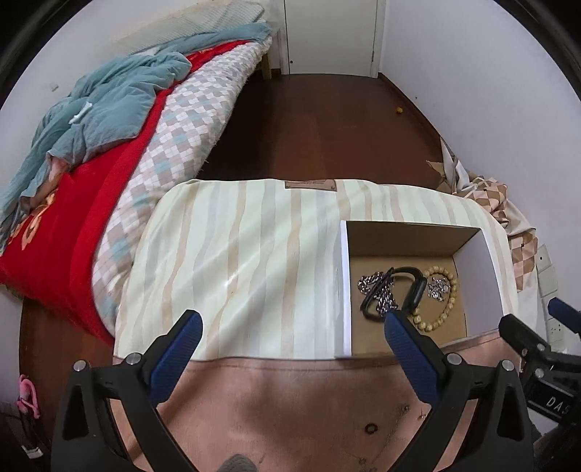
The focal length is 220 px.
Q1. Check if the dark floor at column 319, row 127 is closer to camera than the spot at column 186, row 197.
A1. no

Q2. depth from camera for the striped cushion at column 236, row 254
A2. approximately 10.1 inches

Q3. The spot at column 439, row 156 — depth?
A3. approximately 40.0 inches

